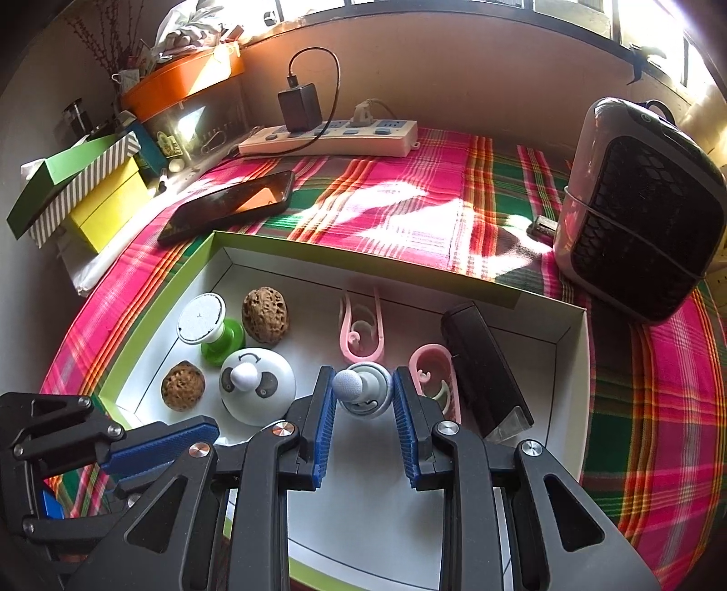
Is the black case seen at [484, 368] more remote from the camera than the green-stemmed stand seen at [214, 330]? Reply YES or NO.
NO
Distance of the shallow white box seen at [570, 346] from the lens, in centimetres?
11 centimetres
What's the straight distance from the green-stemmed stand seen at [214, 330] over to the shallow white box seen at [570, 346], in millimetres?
185 millimetres
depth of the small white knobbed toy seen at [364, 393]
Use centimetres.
10 centimetres
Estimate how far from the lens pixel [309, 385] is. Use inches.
6 inches
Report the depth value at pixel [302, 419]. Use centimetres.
9 centimetres
